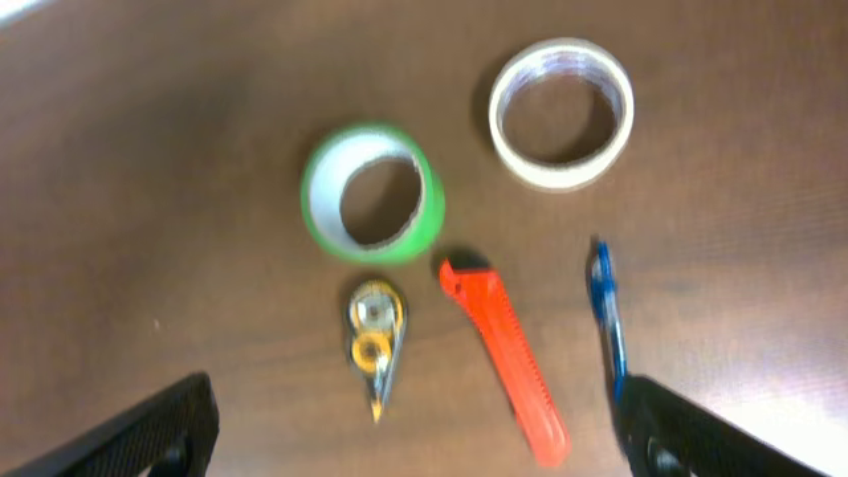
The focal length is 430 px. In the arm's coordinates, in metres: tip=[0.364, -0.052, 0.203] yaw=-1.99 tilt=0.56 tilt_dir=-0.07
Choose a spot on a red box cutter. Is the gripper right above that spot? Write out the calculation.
Red box cutter: at (469, 280)
Going straight down, the gripper lands at: (484, 316)
Error right in the picture ≈ -0.010 m
Error up in the picture ≈ 0.024 m
Picture right, in the arm's axes = (cos(yaw), sin(yaw)) = (cos(-1.99), sin(-1.99)) = (-0.407, -0.913)
Picture up, in the arm's axes = (-sin(yaw), cos(yaw)) = (0.913, -0.407)
Move = error right × picture right + error up × picture up = -0.010 × (-0.407, -0.913) + 0.024 × (0.913, -0.407) = (0.026, -0.001) m
New position = tip + move = (0.364, -0.052) + (0.026, -0.001) = (0.390, -0.053) m
Length of the move = √(0.026² + (-0.001)²) = 0.026 m
Lined up (within 0.02 m)? 0.026 ≥ 0.02, so no
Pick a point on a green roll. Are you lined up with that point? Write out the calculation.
Green roll: at (366, 145)
Going straight down, the gripper lands at: (484, 316)
Error right in the picture ≈ -0.080 m
Error up in the picture ≈ 0.119 m
Picture right, in the arm's axes = (cos(yaw), sin(yaw)) = (cos(-1.99), sin(-1.99)) = (-0.407, -0.913)
Picture up, in the arm's axes = (-sin(yaw), cos(yaw)) = (0.913, -0.407)
Move = error right × picture right + error up × picture up = -0.080 × (-0.407, -0.913) + 0.119 × (0.913, -0.407) = (0.141, 0.025) m
New position = tip + move = (0.364, -0.052) + (0.141, 0.025) = (0.505, -0.027) m
Length of the move = √(0.141² + 0.025²) = 0.143 m
Lined up (within 0.02 m)? 0.143 ≥ 0.02, so no
